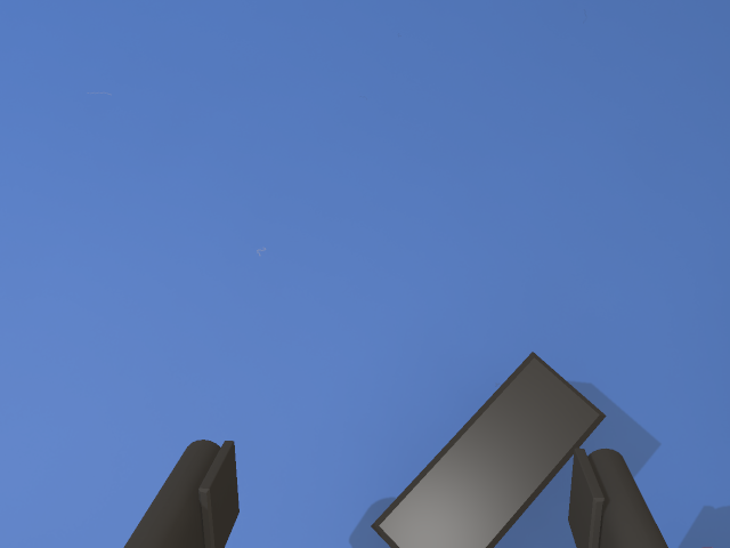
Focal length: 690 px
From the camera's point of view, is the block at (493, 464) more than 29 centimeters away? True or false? False
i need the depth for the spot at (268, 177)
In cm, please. 23.0 centimeters
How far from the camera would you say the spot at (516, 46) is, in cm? 24.5 centimeters
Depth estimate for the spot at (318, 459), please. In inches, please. 7.6 inches
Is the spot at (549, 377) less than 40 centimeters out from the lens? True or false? True
